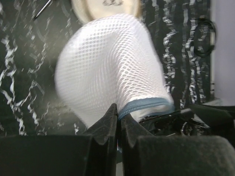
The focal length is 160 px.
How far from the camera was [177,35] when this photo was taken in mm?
572

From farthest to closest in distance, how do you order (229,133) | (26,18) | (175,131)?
(175,131) > (26,18) > (229,133)

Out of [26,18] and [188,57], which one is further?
[188,57]

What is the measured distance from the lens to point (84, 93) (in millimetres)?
156

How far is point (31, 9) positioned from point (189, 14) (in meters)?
0.524

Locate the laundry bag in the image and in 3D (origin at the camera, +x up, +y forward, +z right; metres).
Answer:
(111, 69), at (0.015, 0.135, -0.005)

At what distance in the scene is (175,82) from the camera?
0.595m

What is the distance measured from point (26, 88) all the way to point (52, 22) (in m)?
0.176

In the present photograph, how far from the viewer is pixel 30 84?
1.293 feet

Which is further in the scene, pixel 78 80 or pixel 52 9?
pixel 52 9

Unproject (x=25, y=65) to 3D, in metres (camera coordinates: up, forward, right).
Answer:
(0.054, 0.386, -0.221)

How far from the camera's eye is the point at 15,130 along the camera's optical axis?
1.287ft

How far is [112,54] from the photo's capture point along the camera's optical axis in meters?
0.137

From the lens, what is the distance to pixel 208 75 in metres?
0.672

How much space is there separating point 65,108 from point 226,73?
67.2 cm

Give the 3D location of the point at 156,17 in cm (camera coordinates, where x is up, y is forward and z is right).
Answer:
(23.6, 52.7, 13.2)

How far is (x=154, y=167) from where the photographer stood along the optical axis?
30mm

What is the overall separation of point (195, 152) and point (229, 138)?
0.331 meters
